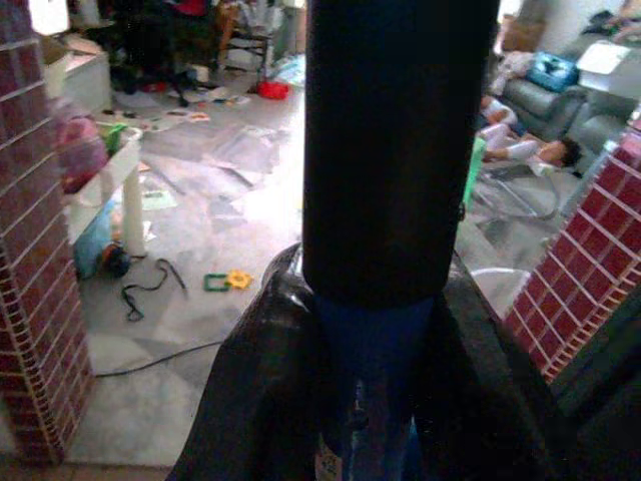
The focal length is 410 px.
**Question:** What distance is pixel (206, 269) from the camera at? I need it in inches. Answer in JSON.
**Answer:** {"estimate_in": 48.6}

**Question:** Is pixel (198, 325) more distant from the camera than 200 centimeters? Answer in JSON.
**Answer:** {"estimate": false}

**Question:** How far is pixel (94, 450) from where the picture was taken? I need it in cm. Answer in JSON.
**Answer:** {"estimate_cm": 78.7}

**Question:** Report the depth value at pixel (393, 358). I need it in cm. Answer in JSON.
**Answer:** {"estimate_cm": 6.8}

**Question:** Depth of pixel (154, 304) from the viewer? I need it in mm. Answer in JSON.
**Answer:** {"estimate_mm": 1084}

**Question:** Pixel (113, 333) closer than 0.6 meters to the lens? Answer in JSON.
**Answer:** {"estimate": false}

